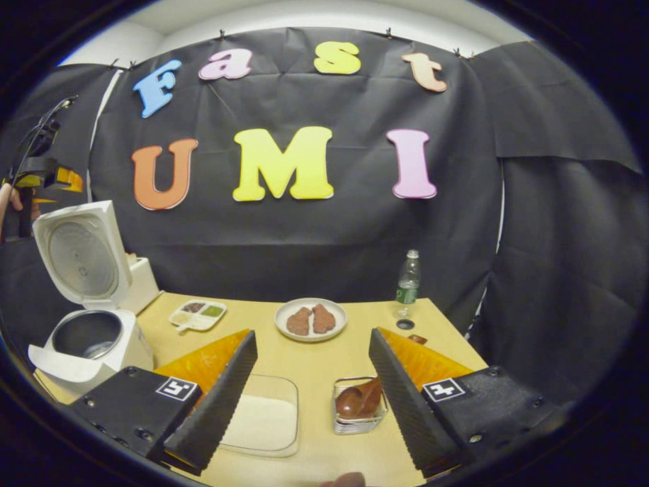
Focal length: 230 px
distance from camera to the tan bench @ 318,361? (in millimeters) 453
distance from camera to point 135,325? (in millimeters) 292
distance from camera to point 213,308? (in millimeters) 626
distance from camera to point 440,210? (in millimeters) 789
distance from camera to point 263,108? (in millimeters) 701
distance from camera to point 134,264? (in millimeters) 546
